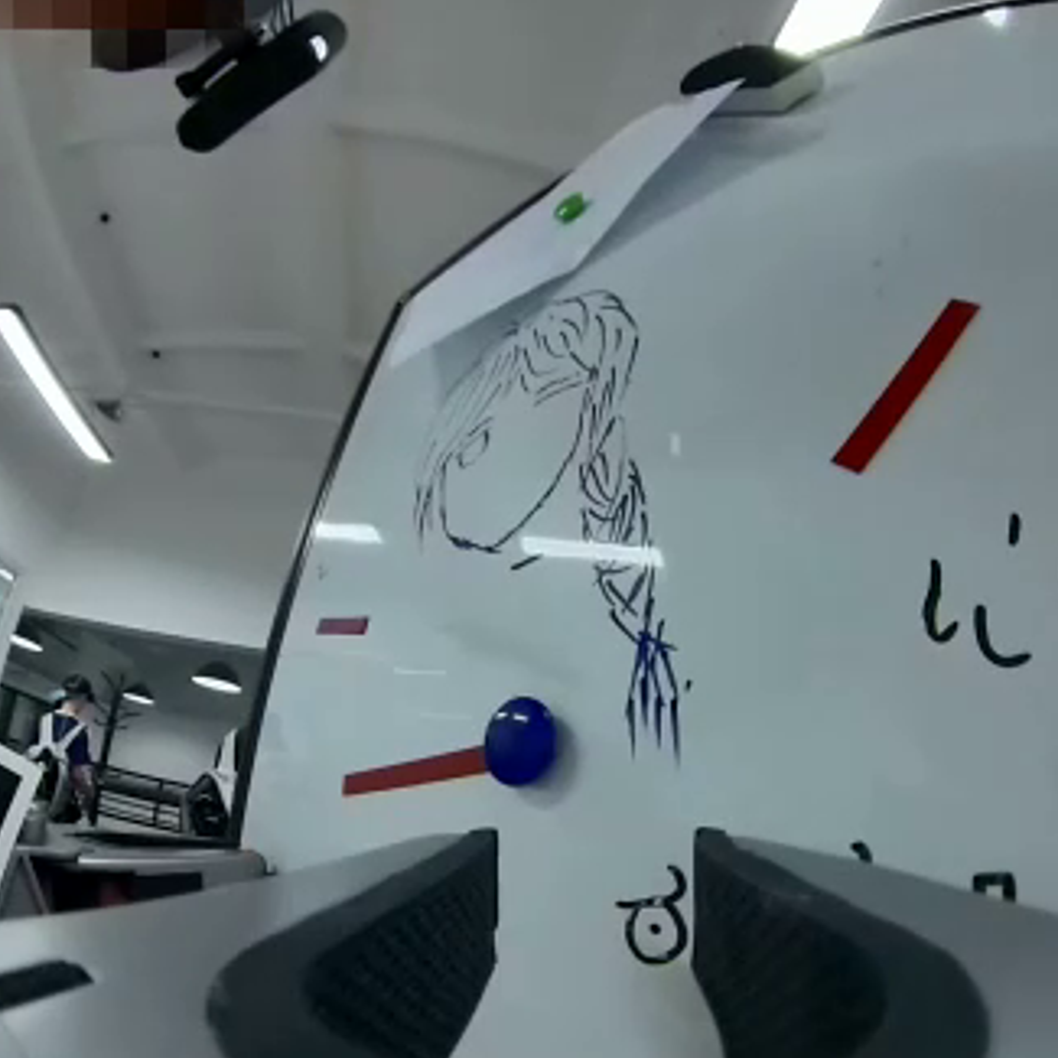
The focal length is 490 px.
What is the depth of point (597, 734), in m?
0.149
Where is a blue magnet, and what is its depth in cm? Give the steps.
Position in the image: (519, 737)
Edges: (520, 698), (520, 782)
Span in pixels = 782 - 698 = 84 px
Physical span ~ 2.7 cm
Distance = focal length * physical span / span in pixels = 490 * 2.7 / 84 = 15.8 cm
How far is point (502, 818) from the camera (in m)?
0.155
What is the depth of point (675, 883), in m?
0.117
